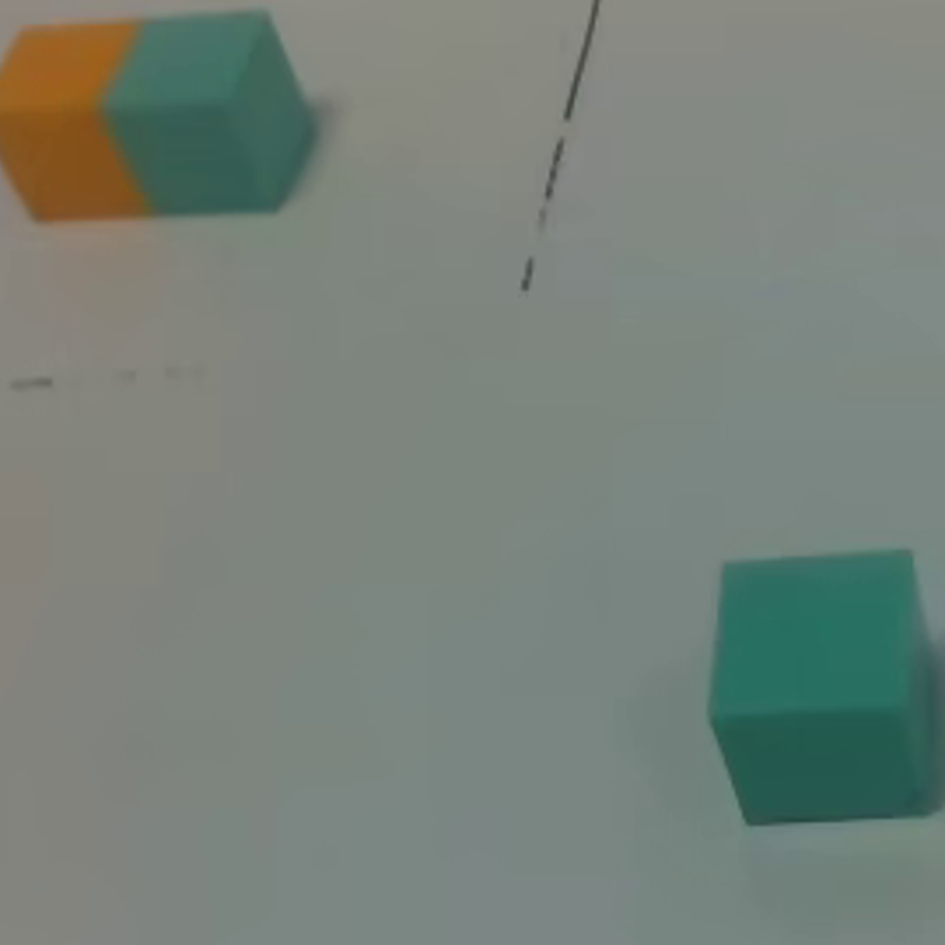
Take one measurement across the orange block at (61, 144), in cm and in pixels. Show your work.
True size ≈ 5.4 cm
Endpoints: (55, 25), (66, 217)
Size in the image = √((66 − 55)² + (217 − 25)²) = 192 px
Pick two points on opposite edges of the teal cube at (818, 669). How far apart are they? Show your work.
True size ≈ 5.3 cm
Endpoints: (811, 557), (829, 819)
Size in the image = √((829 − 811)² + (819 − 557)²) = 263 px
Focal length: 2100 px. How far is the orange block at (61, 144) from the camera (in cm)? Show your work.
Distance from the camera = focal length × true size / size in the image = 2100 × 5.4 / 192 = 59.1 cm
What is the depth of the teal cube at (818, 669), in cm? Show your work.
Distance from the camera = focal length × true size / size in the image = 2100 × 5.3 / 263 = 42.3 cm
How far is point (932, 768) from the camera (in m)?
0.436
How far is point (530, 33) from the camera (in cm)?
64.5
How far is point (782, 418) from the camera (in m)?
0.514
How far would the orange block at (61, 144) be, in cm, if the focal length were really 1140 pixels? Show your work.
Distance from the camera = focal length × true size / size in the image = 1140 × 5.4 / 192 = 32.1 cm
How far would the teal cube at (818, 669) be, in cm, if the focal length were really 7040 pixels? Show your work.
Distance from the camera = focal length × true size / size in the image = 7040 × 5.3 / 263 = 141.9 cm
